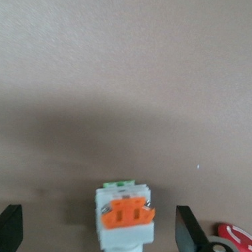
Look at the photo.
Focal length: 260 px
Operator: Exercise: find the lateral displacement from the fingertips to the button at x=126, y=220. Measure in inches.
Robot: Right 0.7 inches.
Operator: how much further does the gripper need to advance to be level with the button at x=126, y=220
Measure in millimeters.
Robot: 8 millimeters.
